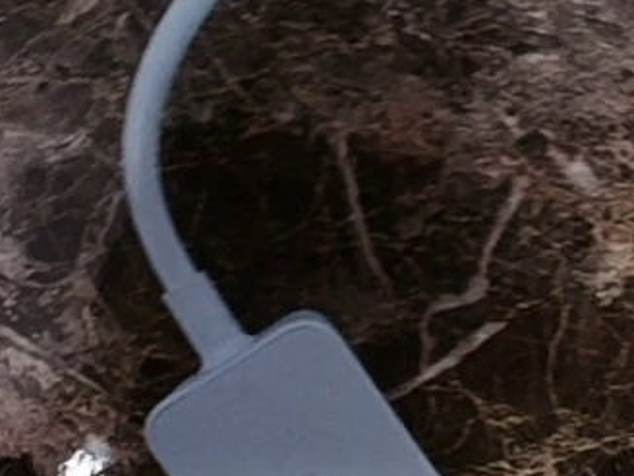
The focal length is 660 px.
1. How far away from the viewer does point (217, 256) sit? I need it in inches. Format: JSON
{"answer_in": 5.9}
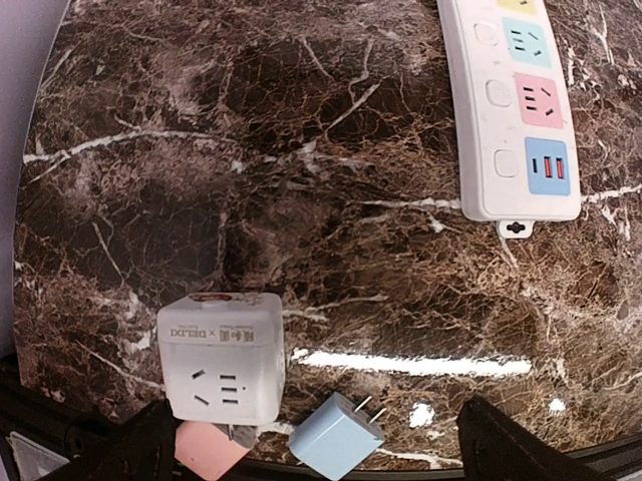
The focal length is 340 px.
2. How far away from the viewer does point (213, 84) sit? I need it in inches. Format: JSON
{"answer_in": 7.8}
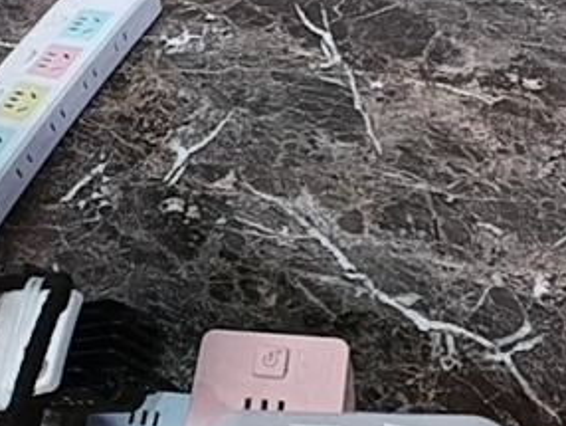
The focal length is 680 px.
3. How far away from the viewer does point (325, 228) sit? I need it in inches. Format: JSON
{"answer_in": 15.5}
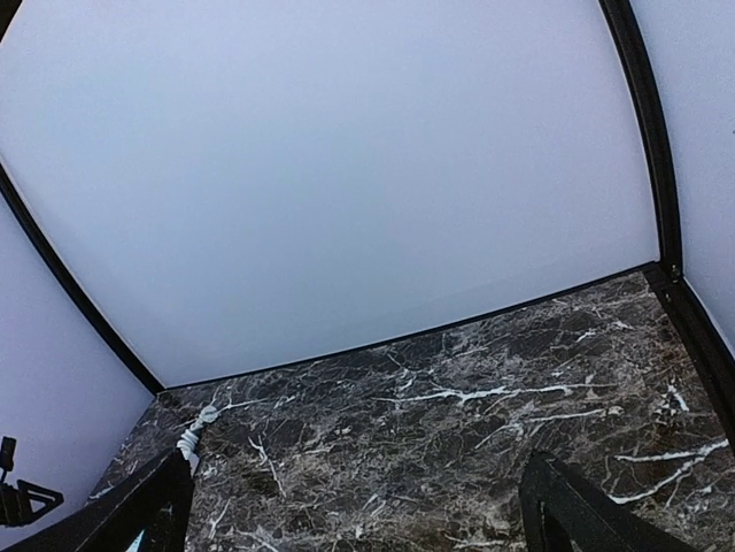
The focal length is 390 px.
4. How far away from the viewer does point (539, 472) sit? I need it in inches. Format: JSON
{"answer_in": 3.3}
